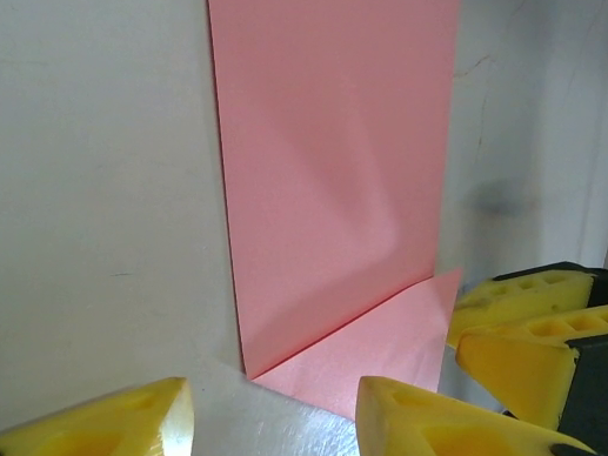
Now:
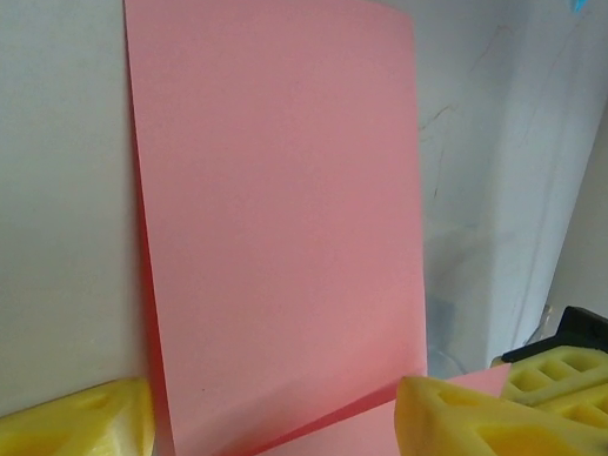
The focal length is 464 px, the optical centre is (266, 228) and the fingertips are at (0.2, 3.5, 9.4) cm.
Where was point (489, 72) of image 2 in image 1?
[525, 26]
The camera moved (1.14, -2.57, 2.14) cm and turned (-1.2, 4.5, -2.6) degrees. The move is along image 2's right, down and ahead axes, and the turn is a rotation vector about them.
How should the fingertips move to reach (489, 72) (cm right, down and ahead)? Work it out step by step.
In image 1: (525, 26)
Lens distortion: small
Without the rotation = (525, 26) rotated by (1.2, -4.5, 2.6) degrees = (490, 34)
Parallax in y = 34 - 72 = -38 px
Pixels from centre = 34 - 228 = -194 px
Depth = (focal length · move down - pixels from centre · move ahead) / parallax = (464 · (-2.57) - (-194) · 2.14) / (-38) = (-1192.48 - (-415.16)) / (-38) = -777.32 / (-38) = 20.5 cm
Right of the camera = (x - centre x) · depth / focal length = (489 - 266) · 20.5 / 464 = 9.9 cm
Down from the camera = (y - centre y) · depth / focal length = (72 - 228) · 20.5 / 464 = -6.9 cm
From the fingertips = (right, down, depth) - fingertips = (9.9, -6.9, 20.5) - (0.2, 3.5, 9.4) = (9.7, -10.4, 11.1) cm
Between the fingers? no
